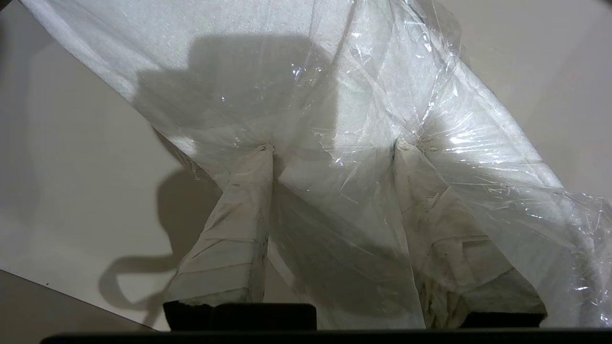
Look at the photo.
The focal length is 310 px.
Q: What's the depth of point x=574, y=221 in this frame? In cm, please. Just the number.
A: 14.4
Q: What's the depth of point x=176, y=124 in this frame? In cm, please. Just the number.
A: 12.5
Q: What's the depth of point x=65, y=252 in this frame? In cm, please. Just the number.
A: 11.4
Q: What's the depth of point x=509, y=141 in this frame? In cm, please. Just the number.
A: 13.4
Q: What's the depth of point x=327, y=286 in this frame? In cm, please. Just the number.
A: 13.9
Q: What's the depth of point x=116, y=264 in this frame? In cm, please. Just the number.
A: 11.8
